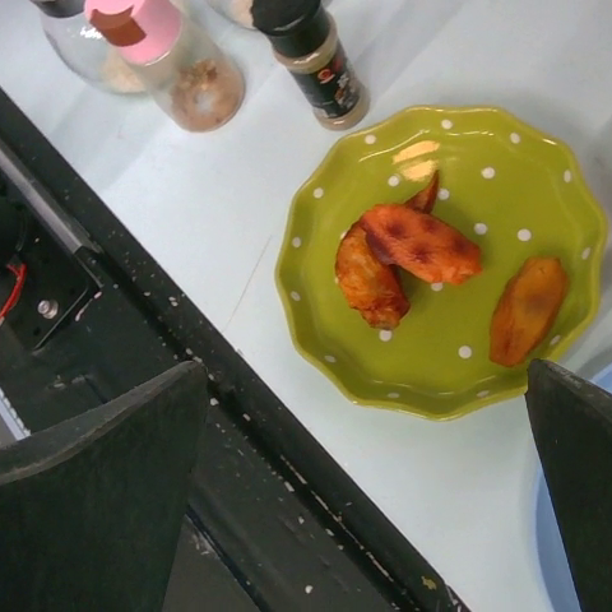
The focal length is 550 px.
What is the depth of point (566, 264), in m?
0.315
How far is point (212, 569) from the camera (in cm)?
33.0
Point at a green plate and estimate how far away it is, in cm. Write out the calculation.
Position in the image: (519, 204)
Opposite edges: (286, 226), (598, 292)
Apparent span = √((598 − 286)² + (292 − 226)²) = 319 px
Actual span ≈ 19.1 cm
Distance = focal length × actual span ÷ apparent span = 550 × 19.1 ÷ 319 = 32.9 cm
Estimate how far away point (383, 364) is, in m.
0.330
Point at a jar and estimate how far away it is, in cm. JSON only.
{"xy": [193, 79], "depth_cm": 37.7}
